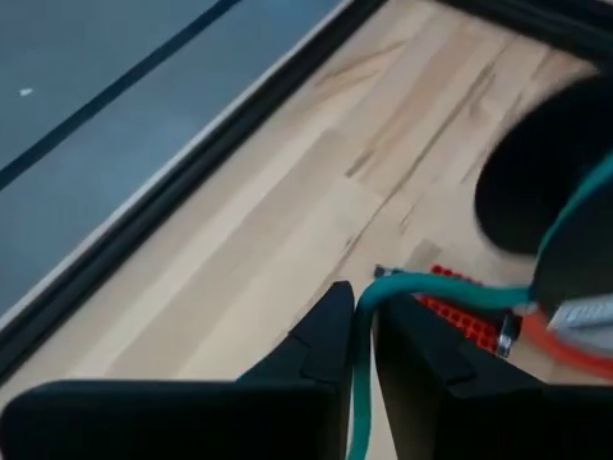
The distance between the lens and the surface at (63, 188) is 136 centimeters.
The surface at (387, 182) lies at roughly 37 centimeters from the camera.
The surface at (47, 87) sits 161 centimeters from the camera.
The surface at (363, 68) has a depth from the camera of 44 centimeters.
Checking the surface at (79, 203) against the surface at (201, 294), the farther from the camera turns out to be the surface at (79, 203).
